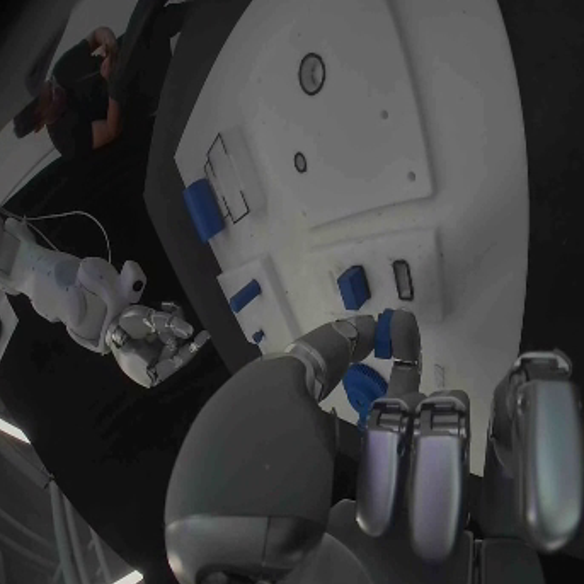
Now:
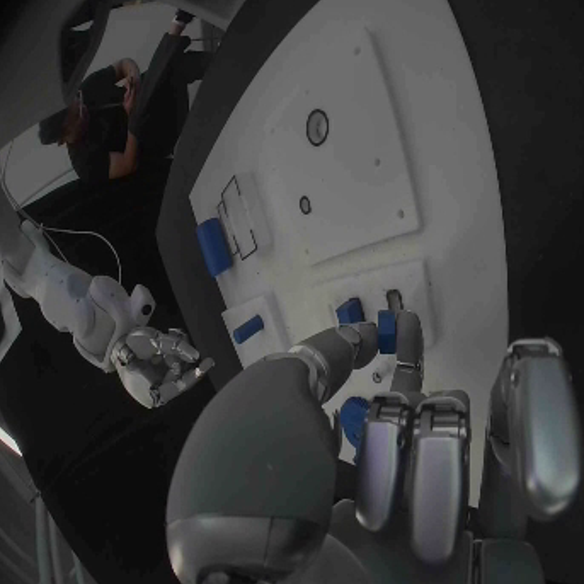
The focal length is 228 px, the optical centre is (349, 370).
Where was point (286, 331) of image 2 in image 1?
[285, 296]
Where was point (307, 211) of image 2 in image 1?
[303, 170]
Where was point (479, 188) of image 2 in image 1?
[503, 154]
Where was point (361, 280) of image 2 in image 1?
[365, 246]
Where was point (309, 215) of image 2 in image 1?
[305, 173]
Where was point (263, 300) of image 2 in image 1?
[259, 264]
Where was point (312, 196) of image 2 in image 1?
[308, 153]
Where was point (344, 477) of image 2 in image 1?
[348, 437]
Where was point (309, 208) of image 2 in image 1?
[304, 166]
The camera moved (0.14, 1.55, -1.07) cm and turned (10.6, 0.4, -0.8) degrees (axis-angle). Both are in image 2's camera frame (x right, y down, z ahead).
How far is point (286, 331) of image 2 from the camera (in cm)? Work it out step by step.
Same point in image 1: (285, 296)
Lens distortion: too large to triangulate
Estimated depth ≈ 26.8 cm
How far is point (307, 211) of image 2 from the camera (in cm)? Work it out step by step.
Same point in image 1: (303, 170)
Lens distortion: too large to triangulate
Estimated depth ≈ 16.7 cm
